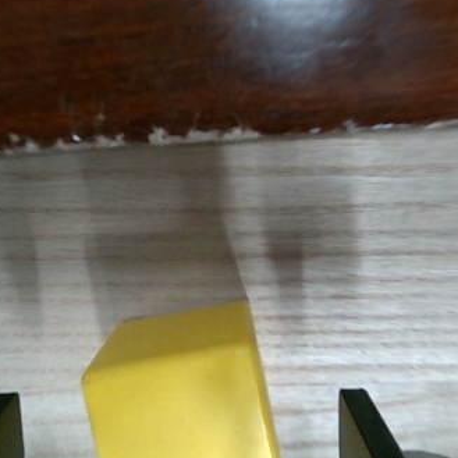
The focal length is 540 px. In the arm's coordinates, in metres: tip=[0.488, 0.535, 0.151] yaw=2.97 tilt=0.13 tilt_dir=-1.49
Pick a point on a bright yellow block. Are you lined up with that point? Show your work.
Bright yellow block: pixel (174, 383)
Spot straight below the gripper: (180, 400)
Offset right in the picture ≈ 0.000 m
Offset up in the picture ≈ 0.012 m
Picture right, in the arm's axes = (cos(yaw), sin(yaw)) = (cos(2.97), sin(2.97)) = (-0.985, 0.171)
Picture up, in the arm's axes = (-sin(yaw), cos(yaw)) = (-0.171, -0.985)
Move = offset right * picture right + offset up * picture up = 0.000 * (-0.985, 0.171) + 0.012 * (-0.171, -0.985) = (-0.002, -0.012) m
Goal = tip + move = (0.488, 0.535) + (-0.002, -0.012) = (0.486, 0.523) m
Distance to move = sqrt((-0.002)^2 + (-0.012)^2) = 0.012 m
Lined up (within 0.02 m)? 0.012 < 0.02, so yes
